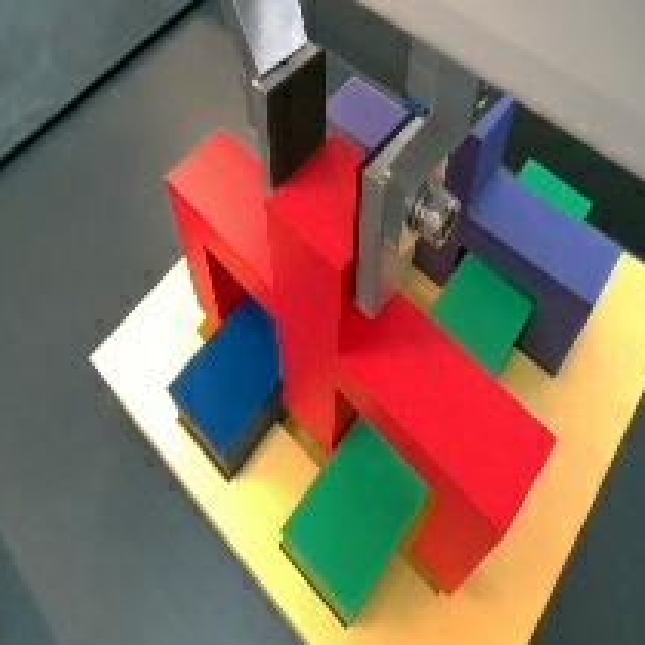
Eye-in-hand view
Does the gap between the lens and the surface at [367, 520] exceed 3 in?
Yes.
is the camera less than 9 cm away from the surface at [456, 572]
No.
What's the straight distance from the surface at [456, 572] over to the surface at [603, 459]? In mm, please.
Around 98 mm.
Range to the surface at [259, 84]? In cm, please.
I'd estimate 12.9 cm.
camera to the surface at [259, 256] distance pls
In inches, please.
7.0 in, roughly.
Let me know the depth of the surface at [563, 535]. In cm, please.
21.0 cm.
